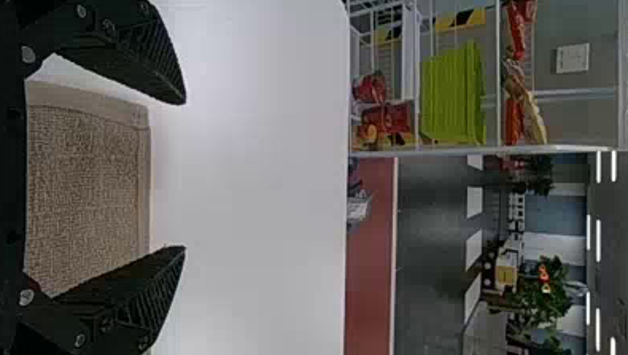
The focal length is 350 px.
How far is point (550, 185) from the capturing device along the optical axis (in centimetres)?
1224.6

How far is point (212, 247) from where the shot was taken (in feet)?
0.969

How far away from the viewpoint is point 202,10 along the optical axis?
11.00 inches

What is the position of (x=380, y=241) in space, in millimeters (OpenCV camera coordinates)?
(526, 501, 2714)

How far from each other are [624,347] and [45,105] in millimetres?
10047

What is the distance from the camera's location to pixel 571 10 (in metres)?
1.599

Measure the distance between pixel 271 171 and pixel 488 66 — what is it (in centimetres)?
161.5

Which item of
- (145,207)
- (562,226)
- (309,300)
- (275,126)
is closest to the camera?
(145,207)

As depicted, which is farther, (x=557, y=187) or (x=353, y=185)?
(x=557, y=187)

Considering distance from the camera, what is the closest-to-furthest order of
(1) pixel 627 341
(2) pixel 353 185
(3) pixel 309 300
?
(3) pixel 309 300
(2) pixel 353 185
(1) pixel 627 341

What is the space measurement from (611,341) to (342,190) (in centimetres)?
1097.3

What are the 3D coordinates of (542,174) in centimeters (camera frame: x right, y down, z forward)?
(823.7, -11.3, 1226.1)

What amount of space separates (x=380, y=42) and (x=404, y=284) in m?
2.222

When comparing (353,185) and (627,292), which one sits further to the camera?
(627,292)

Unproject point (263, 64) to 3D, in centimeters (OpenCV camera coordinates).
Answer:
(-5.0, -11.2, 34.1)

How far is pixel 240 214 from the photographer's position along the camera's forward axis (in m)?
0.322

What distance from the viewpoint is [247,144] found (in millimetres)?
326

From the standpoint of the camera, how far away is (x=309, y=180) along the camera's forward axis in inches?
16.10

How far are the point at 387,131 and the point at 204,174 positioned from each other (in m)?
1.227

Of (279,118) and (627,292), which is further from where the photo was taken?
(627,292)

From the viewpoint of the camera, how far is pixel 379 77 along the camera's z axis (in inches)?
55.08

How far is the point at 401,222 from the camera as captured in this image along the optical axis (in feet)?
10.323

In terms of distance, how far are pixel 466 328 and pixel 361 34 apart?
5.911 m
